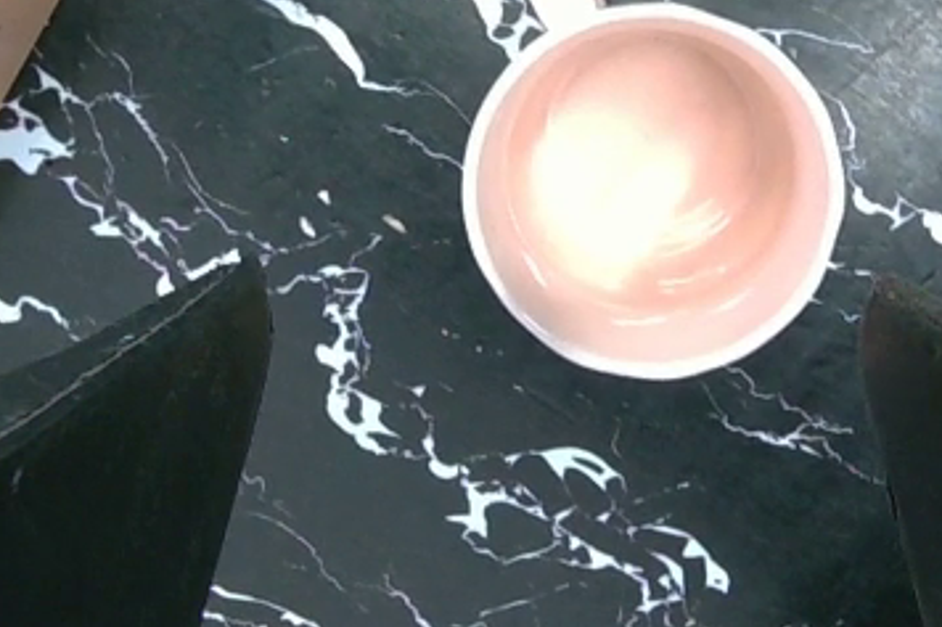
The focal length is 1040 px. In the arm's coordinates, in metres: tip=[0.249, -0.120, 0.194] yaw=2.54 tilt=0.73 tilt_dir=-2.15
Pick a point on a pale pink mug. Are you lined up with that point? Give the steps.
Pale pink mug: pixel (657, 191)
Spot straight below the gripper: (581, 144)
Gap right in the picture ≈ 0.024 m
Gap up in the picture ≈ -0.015 m
Picture right, in the arm's axes = (cos(yaw), sin(yaw)) = (cos(2.54), sin(2.54)) = (-0.824, 0.566)
Picture up, in the arm's axes = (-sin(yaw), cos(yaw)) = (-0.566, -0.824)
Move = gap right × picture right + gap up × picture up = 0.024 × (-0.824, 0.566) + (-0.015) × (-0.566, -0.824) = (-0.011, 0.026) m
Target = tip + move = (0.249, -0.120) + (-0.011, 0.026) = (0.238, -0.094) m
Length of the move = √((-0.011)² + 0.026²) = 0.028 m
Lined up (within 0.02 m)? 0.028 ≥ 0.02, so no
